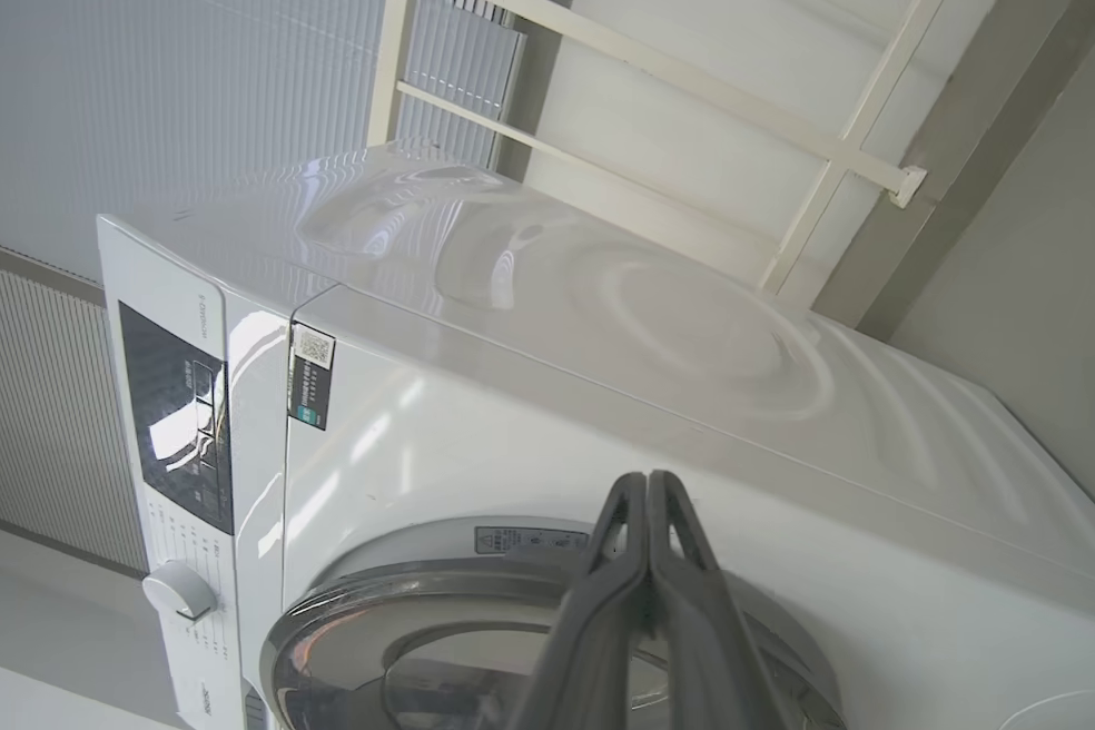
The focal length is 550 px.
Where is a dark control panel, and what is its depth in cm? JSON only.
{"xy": [186, 417], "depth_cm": 34.0}
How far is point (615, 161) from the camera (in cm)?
100.3
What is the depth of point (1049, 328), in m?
0.680
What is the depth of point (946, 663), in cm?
36.3
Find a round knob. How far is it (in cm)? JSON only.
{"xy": [180, 590], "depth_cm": 42.3}
